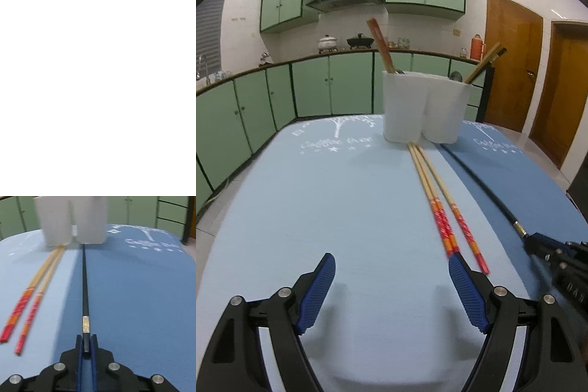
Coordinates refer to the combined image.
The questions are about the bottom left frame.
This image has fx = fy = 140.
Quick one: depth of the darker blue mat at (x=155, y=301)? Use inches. 6.6 inches
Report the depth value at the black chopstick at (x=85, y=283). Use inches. 7.5 inches
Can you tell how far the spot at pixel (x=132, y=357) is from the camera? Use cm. 11.8 centimeters
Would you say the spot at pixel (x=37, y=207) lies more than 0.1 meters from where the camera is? yep
